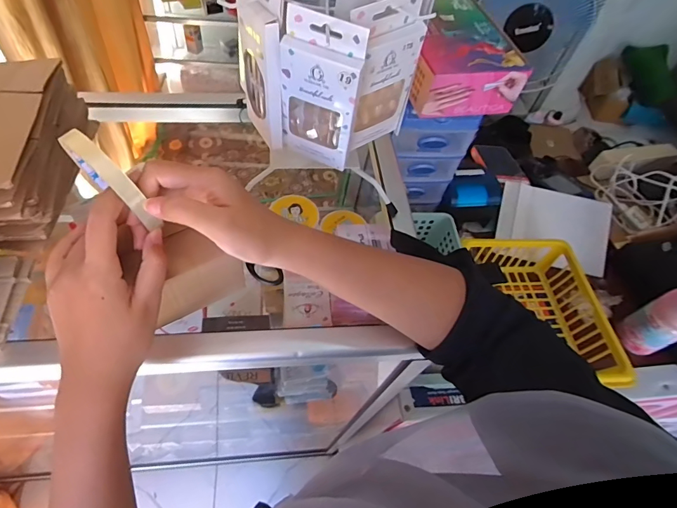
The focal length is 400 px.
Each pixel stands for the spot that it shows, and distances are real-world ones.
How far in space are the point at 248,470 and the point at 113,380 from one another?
1096mm

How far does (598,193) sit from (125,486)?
950 millimetres

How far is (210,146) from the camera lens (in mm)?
1890

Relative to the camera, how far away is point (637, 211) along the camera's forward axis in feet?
2.691

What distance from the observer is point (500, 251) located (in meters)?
0.766

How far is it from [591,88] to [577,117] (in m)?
0.172

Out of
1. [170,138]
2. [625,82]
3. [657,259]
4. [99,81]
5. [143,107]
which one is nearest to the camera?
[143,107]

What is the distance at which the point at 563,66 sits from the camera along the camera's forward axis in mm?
1934

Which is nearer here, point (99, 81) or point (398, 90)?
point (398, 90)

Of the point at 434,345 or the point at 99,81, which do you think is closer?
the point at 434,345

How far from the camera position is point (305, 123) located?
37.8 cm

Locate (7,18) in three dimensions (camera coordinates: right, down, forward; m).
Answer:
(-0.806, -0.574, 0.914)

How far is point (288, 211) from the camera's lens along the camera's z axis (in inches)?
25.41

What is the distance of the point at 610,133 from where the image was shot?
220.9 cm

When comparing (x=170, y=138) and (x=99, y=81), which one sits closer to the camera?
(x=99, y=81)

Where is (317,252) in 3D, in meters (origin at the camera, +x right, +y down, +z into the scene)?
(-0.018, -0.001, 0.326)

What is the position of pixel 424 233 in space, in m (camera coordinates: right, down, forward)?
(0.155, -0.038, 0.744)

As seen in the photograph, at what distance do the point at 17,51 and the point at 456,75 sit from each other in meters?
1.113

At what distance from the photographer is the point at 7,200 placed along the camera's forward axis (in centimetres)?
34.1

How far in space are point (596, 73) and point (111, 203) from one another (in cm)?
259.4

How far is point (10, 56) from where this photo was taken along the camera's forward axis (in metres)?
0.976

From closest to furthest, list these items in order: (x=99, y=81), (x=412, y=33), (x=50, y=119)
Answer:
(x=412, y=33) < (x=50, y=119) < (x=99, y=81)

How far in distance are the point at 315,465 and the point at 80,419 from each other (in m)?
1.133
